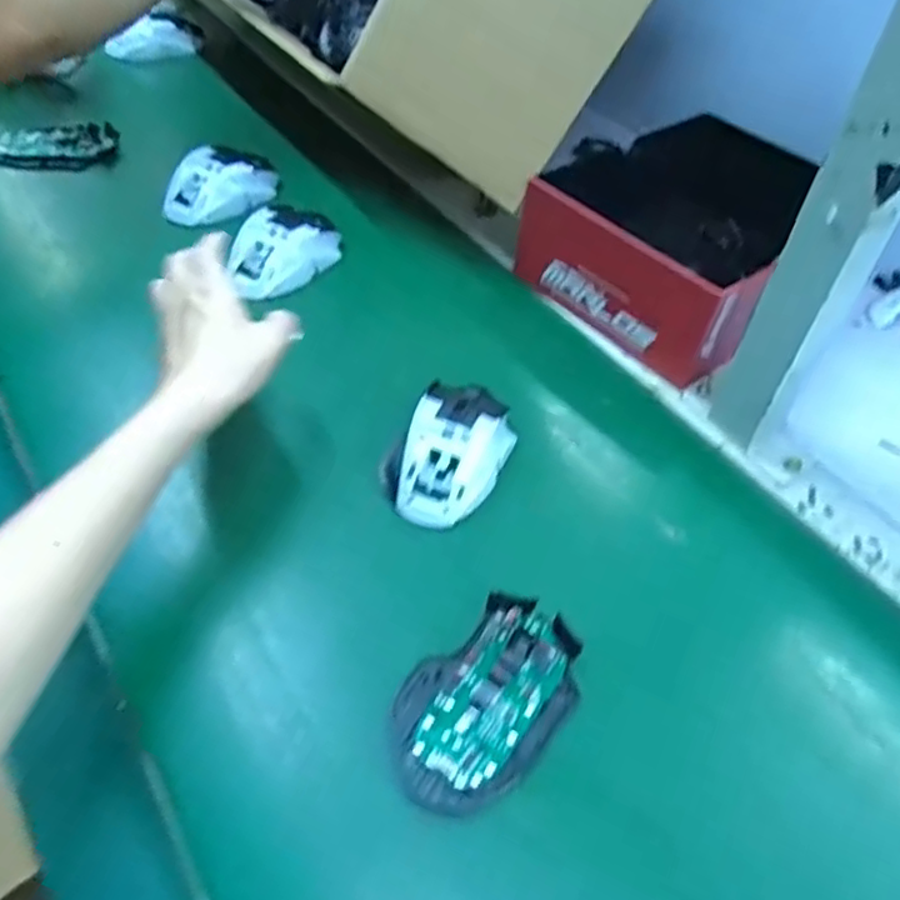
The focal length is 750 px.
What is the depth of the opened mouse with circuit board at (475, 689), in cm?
38.2
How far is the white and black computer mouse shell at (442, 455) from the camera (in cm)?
47.9
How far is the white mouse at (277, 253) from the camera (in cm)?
60.5
